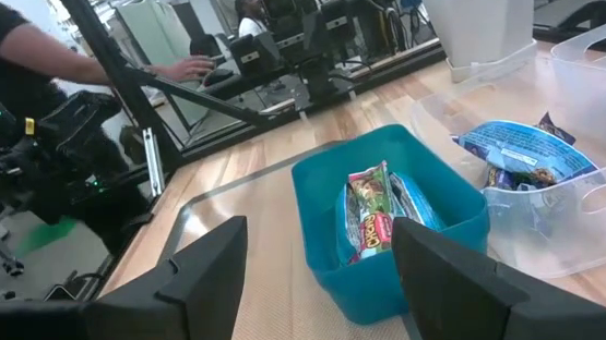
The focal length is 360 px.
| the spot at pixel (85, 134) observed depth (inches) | 32 |
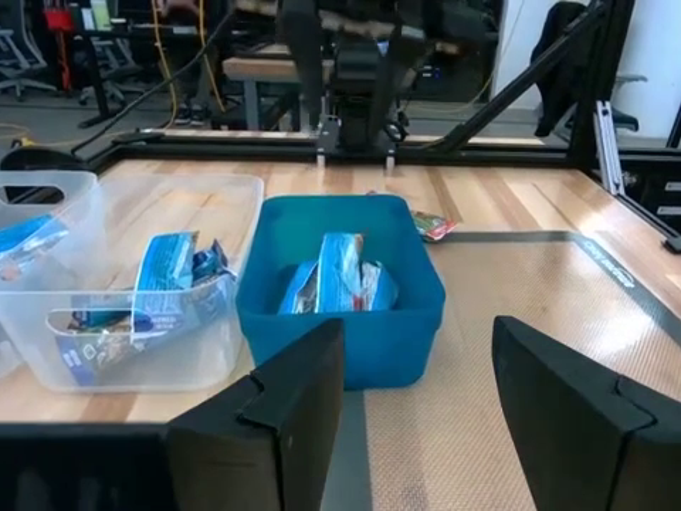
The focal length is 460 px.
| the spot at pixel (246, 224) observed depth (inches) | 21 |
